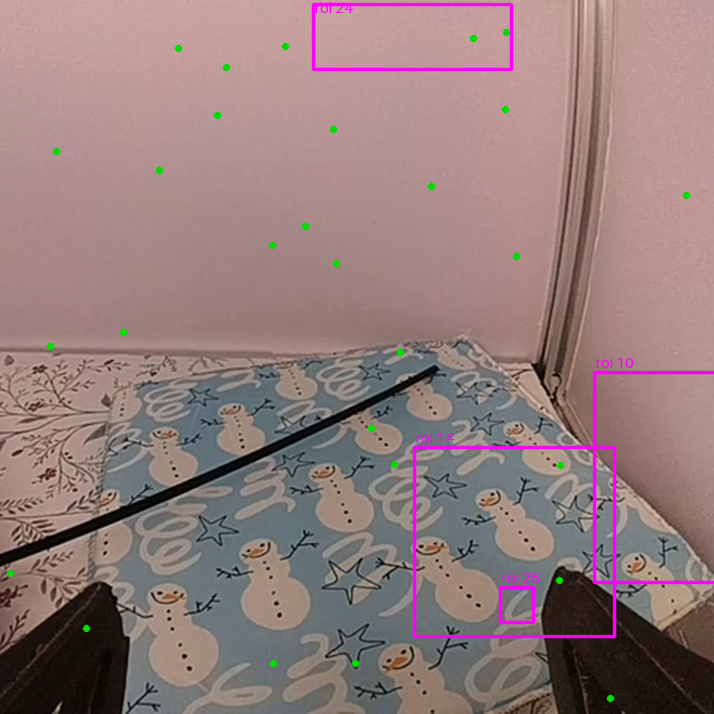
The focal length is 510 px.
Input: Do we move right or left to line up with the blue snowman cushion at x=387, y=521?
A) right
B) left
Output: A
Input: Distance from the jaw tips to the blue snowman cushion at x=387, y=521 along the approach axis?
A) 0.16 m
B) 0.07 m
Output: A
